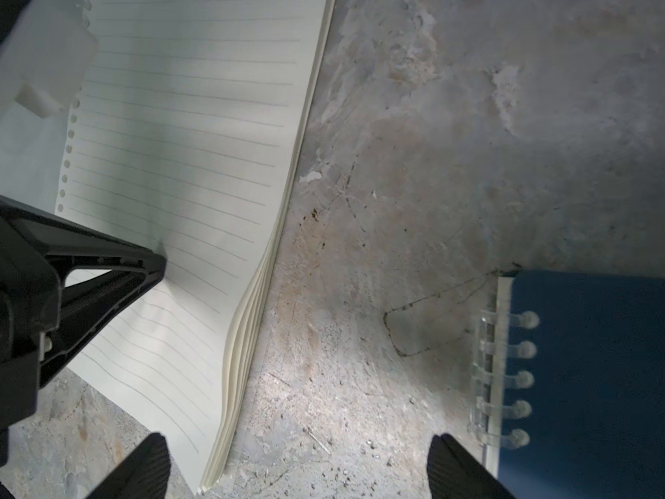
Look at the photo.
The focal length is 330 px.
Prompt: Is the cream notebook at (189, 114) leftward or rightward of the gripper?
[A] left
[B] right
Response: [A]

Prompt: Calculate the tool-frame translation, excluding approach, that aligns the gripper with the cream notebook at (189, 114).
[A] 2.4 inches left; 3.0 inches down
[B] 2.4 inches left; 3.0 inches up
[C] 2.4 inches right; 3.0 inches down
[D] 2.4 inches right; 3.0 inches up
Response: [B]

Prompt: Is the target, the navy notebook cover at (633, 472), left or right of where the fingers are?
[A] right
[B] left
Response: [A]

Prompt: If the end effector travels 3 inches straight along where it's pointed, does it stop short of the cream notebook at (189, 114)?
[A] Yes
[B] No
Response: [A]

